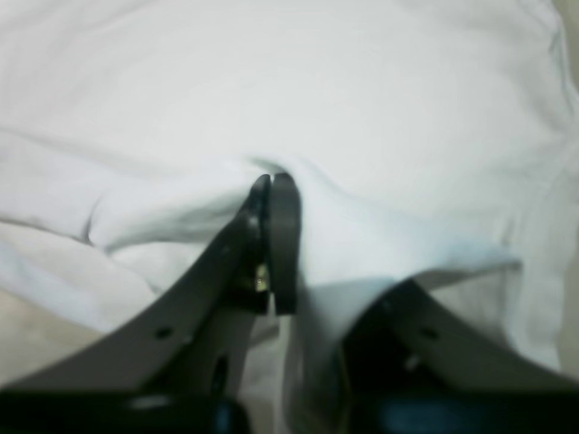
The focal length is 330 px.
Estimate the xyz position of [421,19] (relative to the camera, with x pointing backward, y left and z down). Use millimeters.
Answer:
(-223, -92, -138)

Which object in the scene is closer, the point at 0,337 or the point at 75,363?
the point at 75,363

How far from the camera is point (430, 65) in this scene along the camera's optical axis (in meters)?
0.216

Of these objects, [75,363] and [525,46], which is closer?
[75,363]

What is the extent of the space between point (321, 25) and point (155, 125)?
13.5cm

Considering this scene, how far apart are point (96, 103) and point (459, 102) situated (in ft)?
0.809

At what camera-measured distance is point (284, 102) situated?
0.742 ft

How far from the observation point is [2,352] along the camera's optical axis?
0.215 m

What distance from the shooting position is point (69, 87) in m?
0.246

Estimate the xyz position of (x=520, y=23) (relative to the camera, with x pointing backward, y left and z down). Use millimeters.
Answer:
(-207, -154, -129)

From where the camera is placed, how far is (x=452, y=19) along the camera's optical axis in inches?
8.64

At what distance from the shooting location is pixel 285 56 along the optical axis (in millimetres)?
232

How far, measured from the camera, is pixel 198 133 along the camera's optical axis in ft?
0.752

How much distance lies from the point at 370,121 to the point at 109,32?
0.654 feet

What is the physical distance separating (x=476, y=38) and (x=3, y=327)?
1.168ft

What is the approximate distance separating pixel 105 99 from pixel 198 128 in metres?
0.071

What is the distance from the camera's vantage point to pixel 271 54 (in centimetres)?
23.3

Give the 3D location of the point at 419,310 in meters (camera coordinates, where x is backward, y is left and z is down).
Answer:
(-0.070, -0.028, 0.020)

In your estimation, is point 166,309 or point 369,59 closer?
point 166,309

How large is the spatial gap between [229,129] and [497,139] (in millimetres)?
170

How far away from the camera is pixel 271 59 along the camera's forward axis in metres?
0.232
